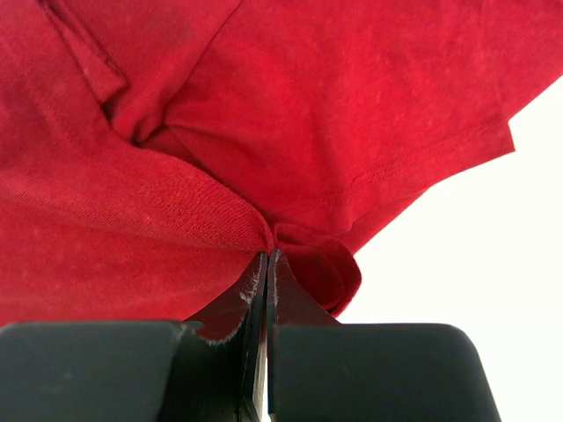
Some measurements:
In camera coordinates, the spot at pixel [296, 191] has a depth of 19 centimetres.
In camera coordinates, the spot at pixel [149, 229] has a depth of 17 centimetres.
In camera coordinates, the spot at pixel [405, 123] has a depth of 20 centimetres.
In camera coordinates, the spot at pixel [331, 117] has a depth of 19 centimetres.
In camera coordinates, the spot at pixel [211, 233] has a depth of 17 centimetres.
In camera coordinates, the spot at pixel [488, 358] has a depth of 28 centimetres.
